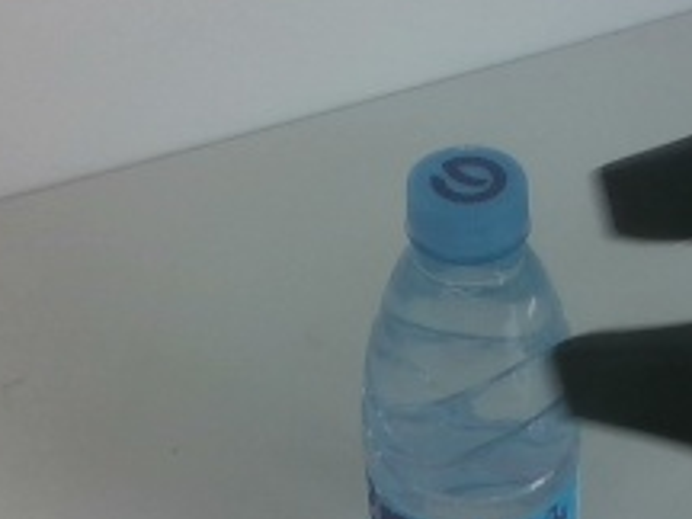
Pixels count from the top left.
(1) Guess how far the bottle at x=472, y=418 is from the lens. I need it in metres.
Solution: 0.403 m
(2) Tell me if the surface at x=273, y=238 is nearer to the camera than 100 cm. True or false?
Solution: true
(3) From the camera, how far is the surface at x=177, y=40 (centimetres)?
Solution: 65.2 cm
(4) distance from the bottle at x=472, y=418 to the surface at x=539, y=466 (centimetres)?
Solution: 3.4 cm
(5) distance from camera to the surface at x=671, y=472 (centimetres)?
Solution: 51.2 cm
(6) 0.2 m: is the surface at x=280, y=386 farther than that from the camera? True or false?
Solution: true
